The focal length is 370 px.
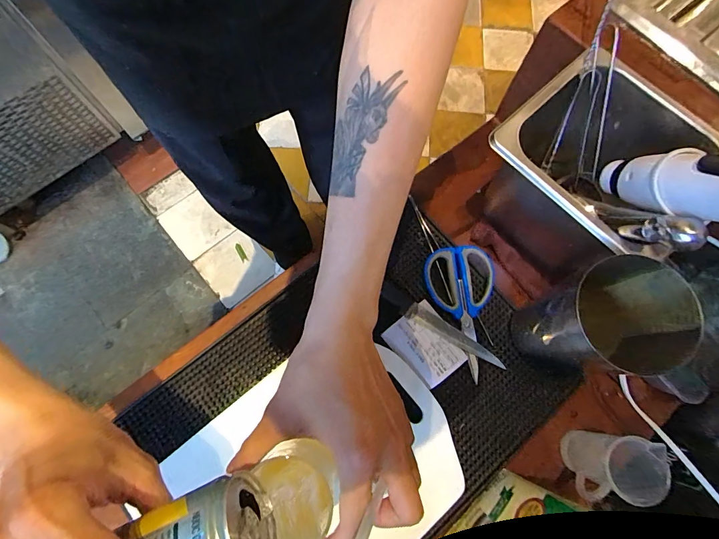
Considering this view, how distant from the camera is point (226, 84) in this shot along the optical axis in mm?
501

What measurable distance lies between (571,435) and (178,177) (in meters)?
1.243

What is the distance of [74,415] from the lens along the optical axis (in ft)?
0.791

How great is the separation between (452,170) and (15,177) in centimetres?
120.2

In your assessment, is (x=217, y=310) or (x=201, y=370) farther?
(x=217, y=310)

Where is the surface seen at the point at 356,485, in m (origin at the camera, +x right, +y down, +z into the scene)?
(-0.002, 0.132, 0.226)

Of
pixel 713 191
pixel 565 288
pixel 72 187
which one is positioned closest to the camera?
pixel 713 191

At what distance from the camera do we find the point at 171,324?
1.090 meters

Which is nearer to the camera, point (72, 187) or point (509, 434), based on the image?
point (509, 434)

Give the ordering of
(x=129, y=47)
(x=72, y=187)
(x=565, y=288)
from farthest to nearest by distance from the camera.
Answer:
(x=72, y=187)
(x=129, y=47)
(x=565, y=288)

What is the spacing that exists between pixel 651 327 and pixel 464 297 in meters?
0.167

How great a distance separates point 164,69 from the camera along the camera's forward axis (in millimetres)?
457

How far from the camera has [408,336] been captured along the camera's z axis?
40.6 centimetres

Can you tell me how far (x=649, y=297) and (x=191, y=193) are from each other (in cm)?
122.1

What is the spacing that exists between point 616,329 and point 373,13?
0.325 metres

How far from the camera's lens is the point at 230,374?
1.329ft

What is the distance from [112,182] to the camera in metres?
1.228

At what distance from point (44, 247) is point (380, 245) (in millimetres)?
1337

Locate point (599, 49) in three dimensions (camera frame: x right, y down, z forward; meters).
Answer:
(0.217, -0.199, 0.336)

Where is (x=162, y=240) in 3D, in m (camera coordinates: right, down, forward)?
(-0.624, -0.092, 1.175)

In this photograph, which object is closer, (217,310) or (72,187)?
(217,310)

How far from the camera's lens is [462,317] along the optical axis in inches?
16.29

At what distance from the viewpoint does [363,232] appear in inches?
9.53
